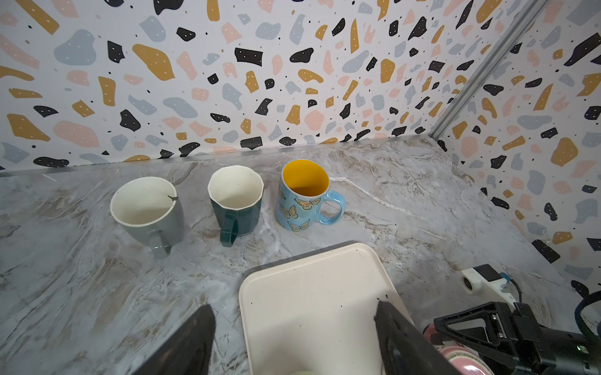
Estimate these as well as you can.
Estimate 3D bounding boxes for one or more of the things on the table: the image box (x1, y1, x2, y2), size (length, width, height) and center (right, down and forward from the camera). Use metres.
gray mug: [110, 177, 184, 259], [0.112, 0.078, 0.103], [-0.218, 0.056, 0.331] m
dark green mug: [208, 165, 264, 247], [0.117, 0.082, 0.113], [-0.103, 0.046, 0.362] m
blue butterfly mug: [276, 159, 346, 232], [0.115, 0.091, 0.116], [0.013, 0.026, 0.407] m

